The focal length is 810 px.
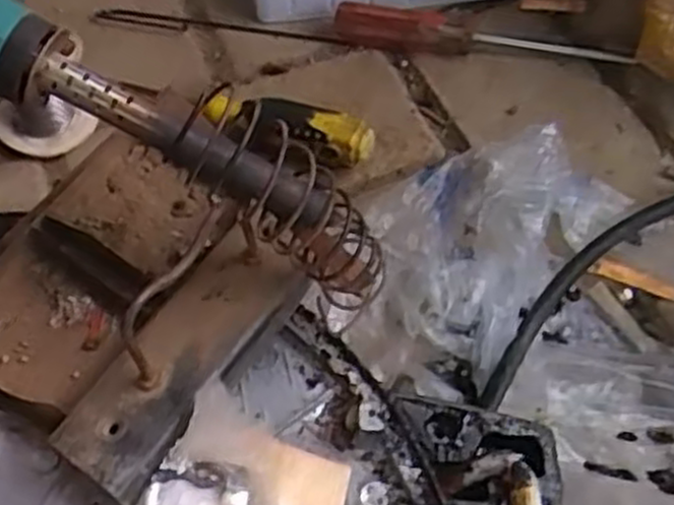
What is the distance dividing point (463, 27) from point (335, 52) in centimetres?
7.3

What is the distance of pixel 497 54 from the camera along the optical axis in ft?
1.50

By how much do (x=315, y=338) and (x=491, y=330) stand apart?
0.269 feet

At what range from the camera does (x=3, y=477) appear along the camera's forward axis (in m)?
0.28

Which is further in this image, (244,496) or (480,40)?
(480,40)

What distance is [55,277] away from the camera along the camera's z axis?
297 millimetres

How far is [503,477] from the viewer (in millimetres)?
277

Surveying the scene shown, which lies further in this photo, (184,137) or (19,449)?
(19,449)

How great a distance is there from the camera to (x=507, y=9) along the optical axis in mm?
480

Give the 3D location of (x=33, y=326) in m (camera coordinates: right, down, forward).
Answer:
(-0.110, 0.027, 0.289)

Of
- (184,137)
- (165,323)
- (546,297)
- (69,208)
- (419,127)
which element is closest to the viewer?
(184,137)

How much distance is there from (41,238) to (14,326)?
34 millimetres

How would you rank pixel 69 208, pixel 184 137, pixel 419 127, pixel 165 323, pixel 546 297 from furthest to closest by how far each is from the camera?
pixel 419 127, pixel 546 297, pixel 69 208, pixel 165 323, pixel 184 137

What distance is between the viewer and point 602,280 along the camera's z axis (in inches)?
14.68

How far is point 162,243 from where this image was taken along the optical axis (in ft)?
1.00

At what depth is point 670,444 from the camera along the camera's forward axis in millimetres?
309

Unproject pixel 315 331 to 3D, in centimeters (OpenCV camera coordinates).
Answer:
(-0.8, 2.9, 29.8)

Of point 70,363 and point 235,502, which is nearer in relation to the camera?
point 235,502

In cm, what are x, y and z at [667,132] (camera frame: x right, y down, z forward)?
(17.2, -6.3, 42.8)

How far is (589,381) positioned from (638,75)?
0.636ft

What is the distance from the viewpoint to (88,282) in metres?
0.29

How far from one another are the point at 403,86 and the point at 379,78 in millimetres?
15

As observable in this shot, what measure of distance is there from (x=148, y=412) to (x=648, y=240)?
0.777 feet
